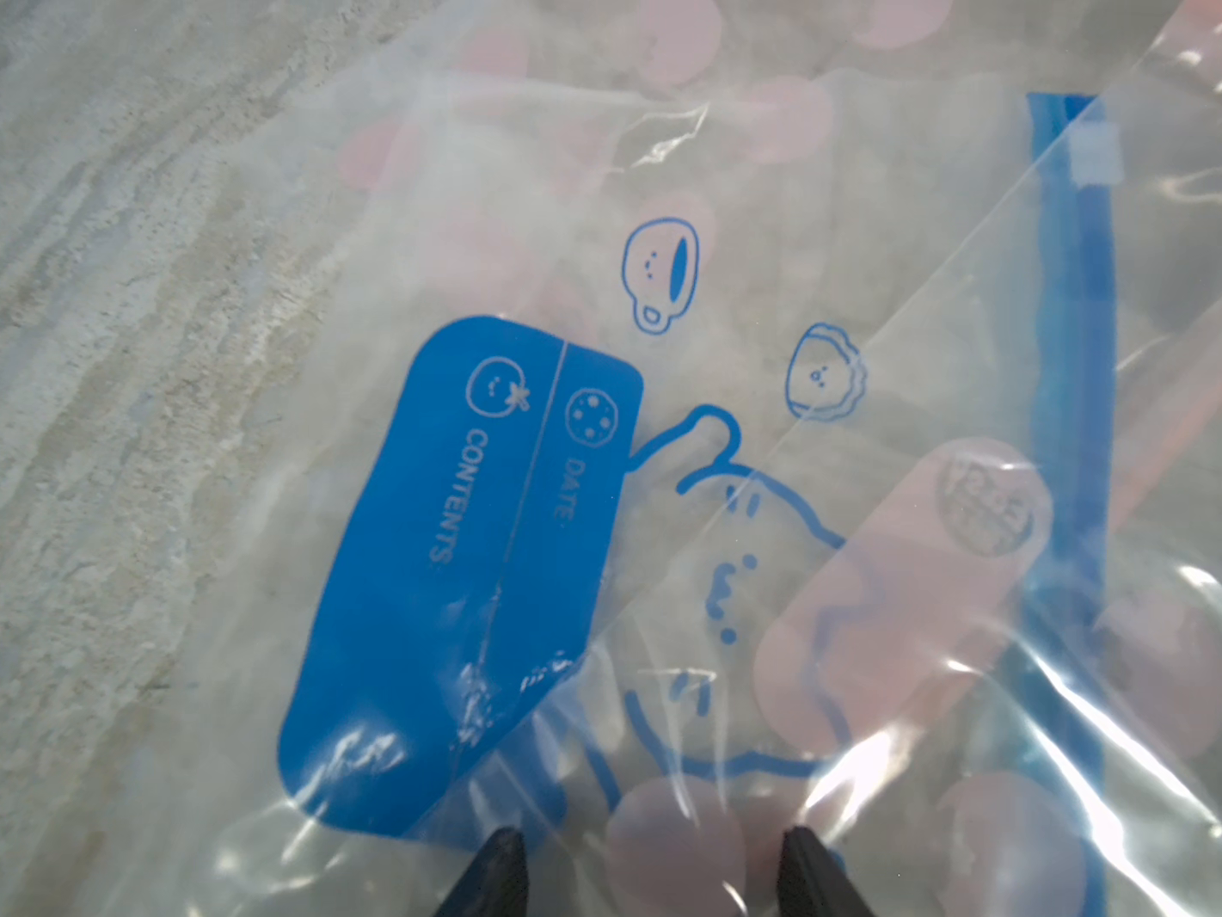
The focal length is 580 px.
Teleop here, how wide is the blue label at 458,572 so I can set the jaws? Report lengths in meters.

About 0.053 meters.

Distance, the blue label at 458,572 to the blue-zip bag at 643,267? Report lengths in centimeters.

About 7.9 centimeters.

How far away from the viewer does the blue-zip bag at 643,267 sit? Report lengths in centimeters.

About 13.9 centimeters.

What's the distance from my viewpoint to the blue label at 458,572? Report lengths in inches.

I'd say 4.5 inches.

